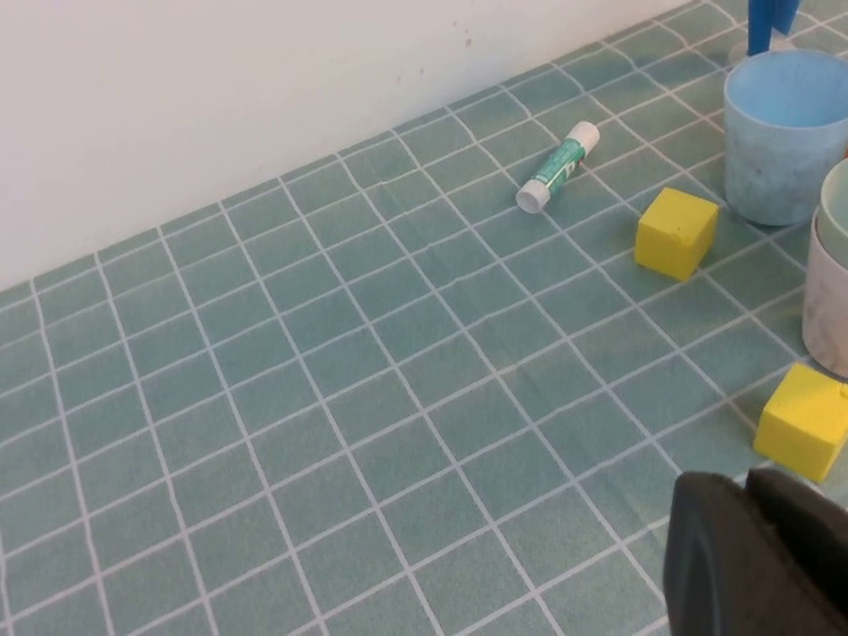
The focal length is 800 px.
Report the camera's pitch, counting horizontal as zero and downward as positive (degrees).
48
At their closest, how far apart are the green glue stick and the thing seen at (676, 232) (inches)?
3
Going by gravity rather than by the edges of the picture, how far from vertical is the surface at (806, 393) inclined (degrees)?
89
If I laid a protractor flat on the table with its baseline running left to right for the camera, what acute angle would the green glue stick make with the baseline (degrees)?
50
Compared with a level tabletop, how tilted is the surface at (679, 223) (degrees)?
3
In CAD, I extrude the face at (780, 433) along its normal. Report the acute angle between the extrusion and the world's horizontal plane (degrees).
0
